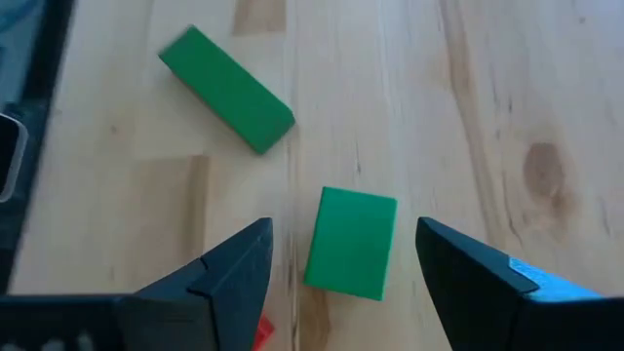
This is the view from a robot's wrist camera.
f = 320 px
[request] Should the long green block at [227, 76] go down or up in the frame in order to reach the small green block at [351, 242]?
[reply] down
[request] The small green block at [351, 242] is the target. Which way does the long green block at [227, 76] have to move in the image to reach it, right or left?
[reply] right
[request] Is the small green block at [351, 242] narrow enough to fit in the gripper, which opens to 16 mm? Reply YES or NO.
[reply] NO
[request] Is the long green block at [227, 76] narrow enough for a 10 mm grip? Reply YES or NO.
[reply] NO
